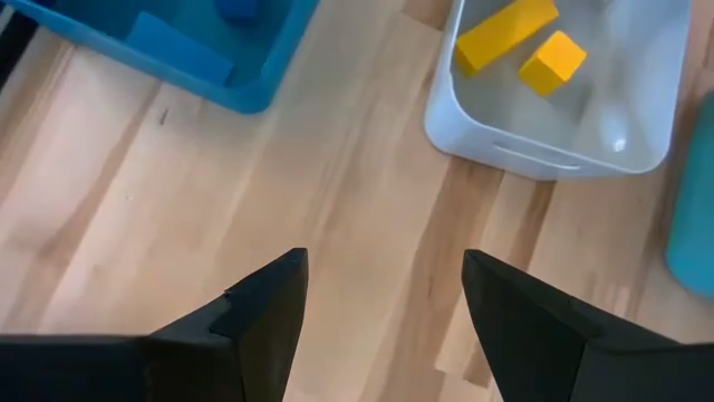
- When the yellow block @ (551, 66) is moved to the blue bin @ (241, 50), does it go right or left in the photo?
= left
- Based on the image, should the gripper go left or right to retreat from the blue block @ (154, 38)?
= right
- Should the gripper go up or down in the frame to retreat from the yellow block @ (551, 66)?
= down
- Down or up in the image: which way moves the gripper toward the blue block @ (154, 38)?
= up
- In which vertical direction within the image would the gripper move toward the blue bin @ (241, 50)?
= up
